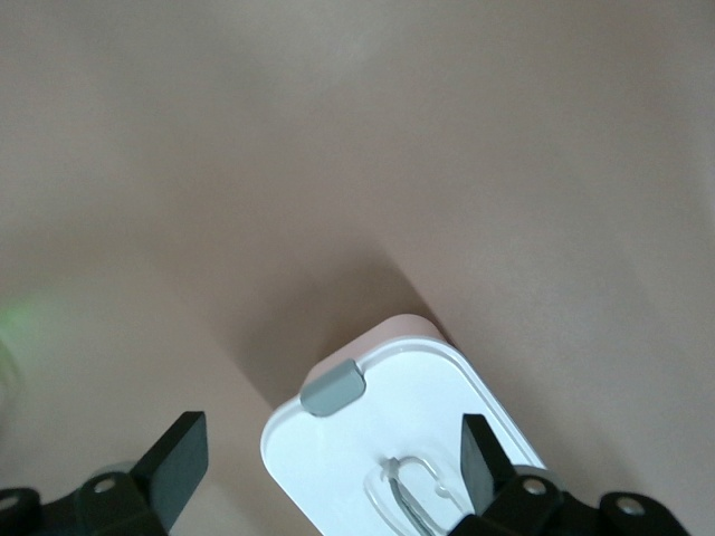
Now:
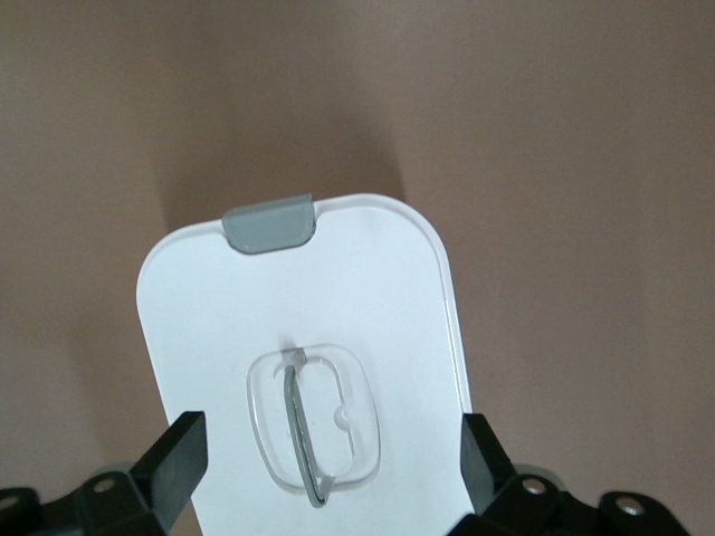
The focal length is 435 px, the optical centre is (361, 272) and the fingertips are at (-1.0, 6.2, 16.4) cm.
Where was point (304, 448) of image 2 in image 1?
[423, 524]
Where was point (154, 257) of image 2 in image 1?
[267, 440]
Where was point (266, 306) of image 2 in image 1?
[355, 441]
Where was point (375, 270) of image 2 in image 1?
[420, 391]
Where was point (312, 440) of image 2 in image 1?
[428, 513]
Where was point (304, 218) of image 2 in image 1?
[355, 380]
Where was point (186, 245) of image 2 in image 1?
[284, 425]
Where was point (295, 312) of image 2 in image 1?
[377, 437]
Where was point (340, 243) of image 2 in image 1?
[387, 385]
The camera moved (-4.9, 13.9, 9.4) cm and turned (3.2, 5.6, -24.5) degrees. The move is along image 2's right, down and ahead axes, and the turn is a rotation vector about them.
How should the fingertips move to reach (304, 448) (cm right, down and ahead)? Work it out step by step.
Same point in image 1: (423, 524)
Lens distortion: small
Without the rotation = (423, 524) rotated by (-3.2, -5.6, 24.5) degrees = (264, 552)
Parallax in y = 552 − 448 = 104 px
Pixels from centre = 552 − 272 = 280 px
Depth = (focal length × move down − pixels from centre × move ahead) / parallax = (435 × 13.9 − 280 × 9.4) / 104 = (6046.5 − 2632) / 104 = 3414.5 / 104 = 32.8 cm
Right of the camera = (x − centre x) × depth / focal length = (304 − 361) × 32.8 / 435 = -4.3 cm
Down from the camera = (y − centre y) × depth / focal length = (448 − 272) × 32.8 / 435 = 13.3 cm
Offset = (right, down, depth) − fingertips = (-4.3, 13.3, 32.8) − (-1.0, 6.2, 16.4) = (-3.3, 7.1, 16.4) cm
Between the fingers? no
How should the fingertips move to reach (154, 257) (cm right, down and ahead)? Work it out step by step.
Same point in image 1: (267, 440)
Lens distortion: small
Without the rotation = (267, 440) rotated by (-3.2, -5.6, 24.5) degrees = (149, 407)
Parallax in y = 407 − 257 = 150 px
Pixels from centre = 407 − 272 = 135 px
Depth = (focal length × move down − pixels from centre × move ahead) / parallax = (435 × 13.9 − 135 × 9.4) / 150 = (6046.5 − 1269) / 150 = 4777.5 / 150 = 31.9 cm
Right of the camera = (x − centre x) × depth / focal length = (154 − 361) × 31.9 / 435 = -15.2 cm
Down from the camera = (y − centre y) × depth / focal length = (257 − 272) × 31.9 / 435 = -1.1 cm
Offset = (right, down, depth) − fingertips = (-15.2, -1.1, 31.9) − (-1.0, 6.2, 16.4) = (-14.2, -7.3, 15.5) cm
Between the fingers? no
